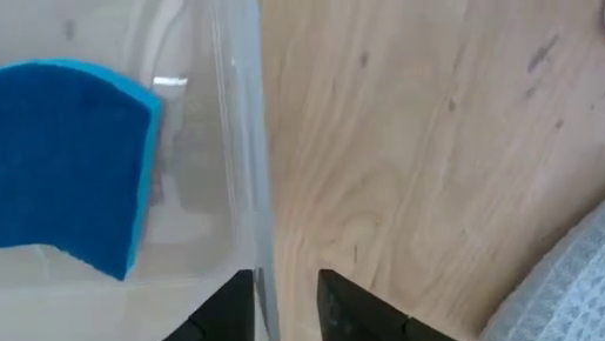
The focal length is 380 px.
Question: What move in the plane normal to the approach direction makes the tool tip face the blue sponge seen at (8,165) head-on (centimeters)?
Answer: Left by 9.5 cm, then up by 2.6 cm

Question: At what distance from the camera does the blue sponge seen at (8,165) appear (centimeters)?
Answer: 13.4 cm

